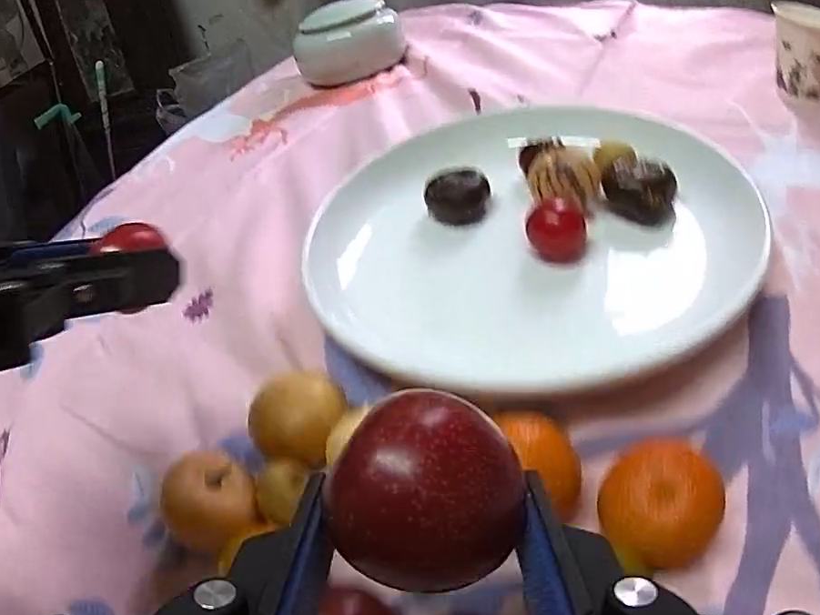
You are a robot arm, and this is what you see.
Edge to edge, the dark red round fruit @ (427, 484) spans 39 mm.
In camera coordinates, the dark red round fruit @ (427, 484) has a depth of 102 mm.
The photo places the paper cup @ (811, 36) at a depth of 323 mm.
